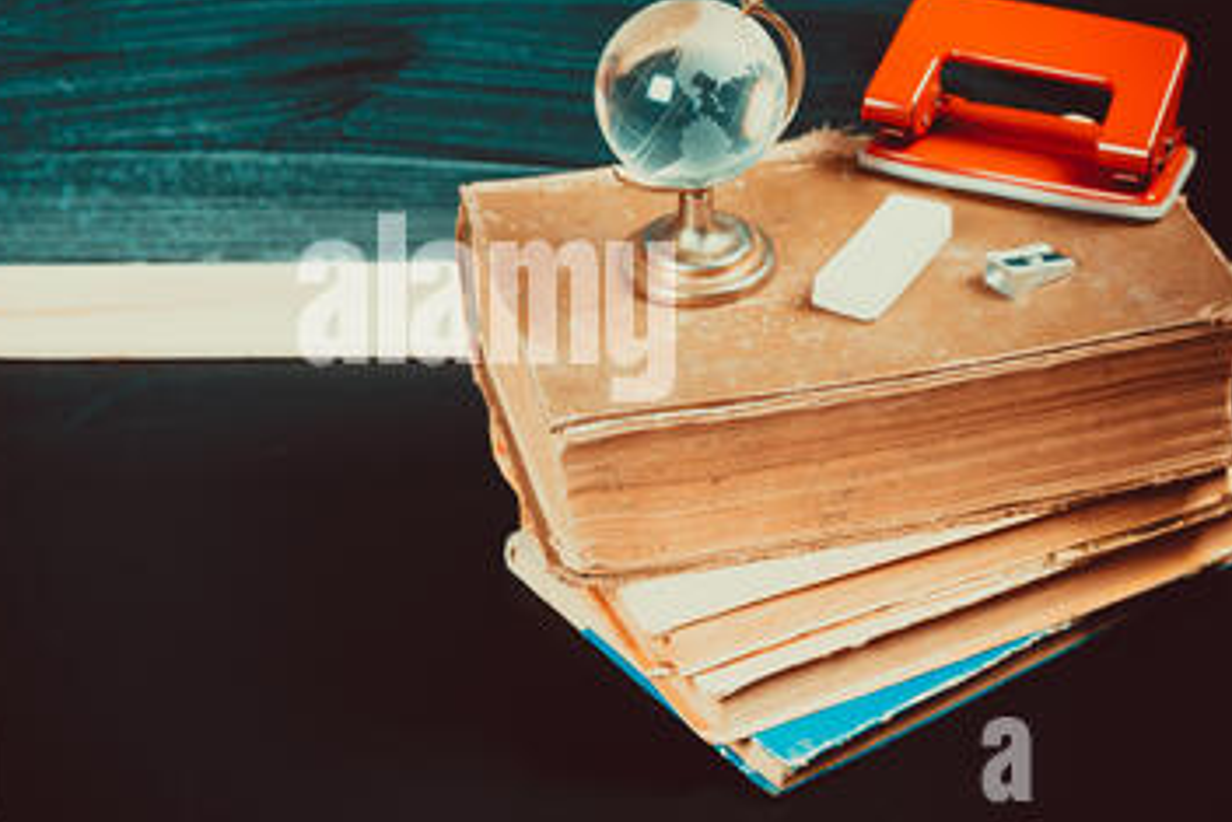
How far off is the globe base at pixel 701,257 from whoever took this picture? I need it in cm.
71cm from the camera.

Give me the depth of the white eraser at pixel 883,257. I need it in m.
0.71m from the camera.

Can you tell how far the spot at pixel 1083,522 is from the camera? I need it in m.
Around 0.71m.

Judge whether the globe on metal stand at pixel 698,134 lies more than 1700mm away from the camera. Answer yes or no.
no

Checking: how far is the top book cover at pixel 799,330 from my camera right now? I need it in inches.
27in, roughly.

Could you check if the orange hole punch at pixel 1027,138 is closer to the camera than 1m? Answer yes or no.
yes

